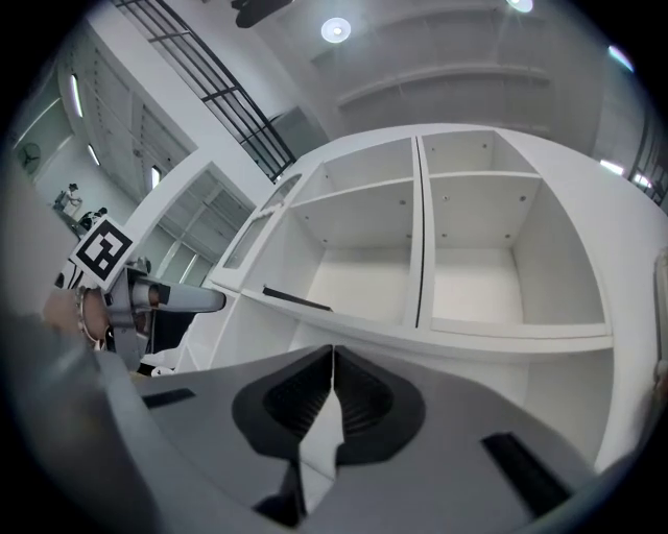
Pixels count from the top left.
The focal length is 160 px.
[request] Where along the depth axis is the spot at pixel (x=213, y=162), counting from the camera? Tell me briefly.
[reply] Close to 1337 millimetres.
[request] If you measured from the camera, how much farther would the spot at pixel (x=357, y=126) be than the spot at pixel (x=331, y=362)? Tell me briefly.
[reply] By about 2623 millimetres.
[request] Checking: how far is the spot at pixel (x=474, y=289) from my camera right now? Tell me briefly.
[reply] Close to 328 millimetres.
